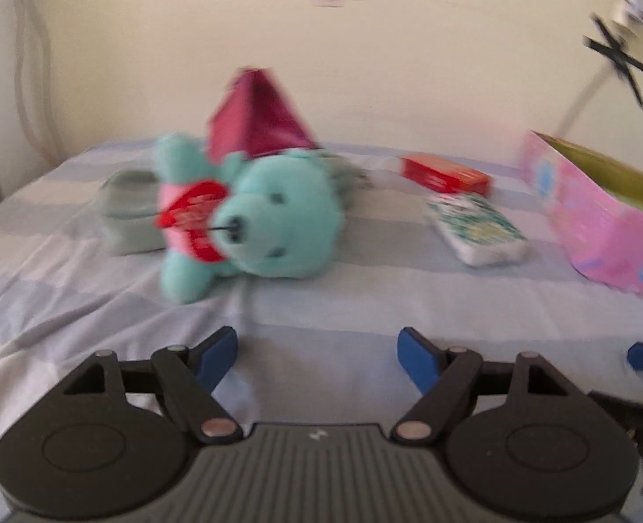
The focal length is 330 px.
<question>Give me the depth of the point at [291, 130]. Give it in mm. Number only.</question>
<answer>201</answer>
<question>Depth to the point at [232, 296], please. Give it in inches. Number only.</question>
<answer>7.3</answer>
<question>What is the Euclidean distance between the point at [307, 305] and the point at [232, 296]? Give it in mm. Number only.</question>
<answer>43</answer>
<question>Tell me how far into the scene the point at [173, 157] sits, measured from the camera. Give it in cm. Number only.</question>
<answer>15.3</answer>
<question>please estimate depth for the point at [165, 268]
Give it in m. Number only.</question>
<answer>0.177</answer>
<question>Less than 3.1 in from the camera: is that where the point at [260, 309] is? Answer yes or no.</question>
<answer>No.</answer>
